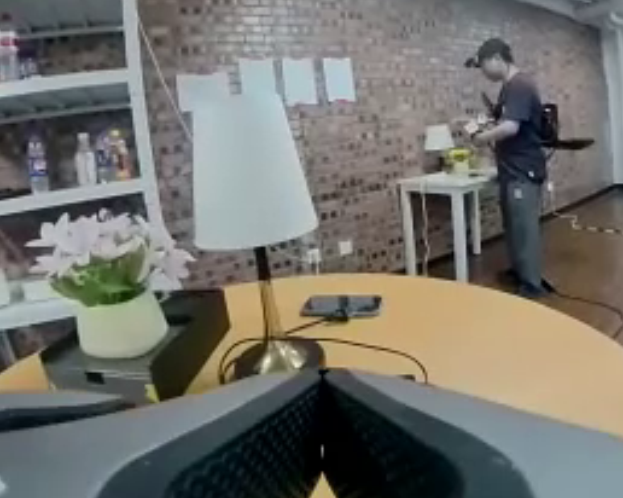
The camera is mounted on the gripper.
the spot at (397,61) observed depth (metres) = 2.3
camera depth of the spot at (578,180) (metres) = 3.7
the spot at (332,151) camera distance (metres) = 2.2
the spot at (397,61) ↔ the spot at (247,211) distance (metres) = 2.4
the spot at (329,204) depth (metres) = 2.3
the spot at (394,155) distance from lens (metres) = 2.5
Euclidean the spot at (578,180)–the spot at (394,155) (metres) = 2.9
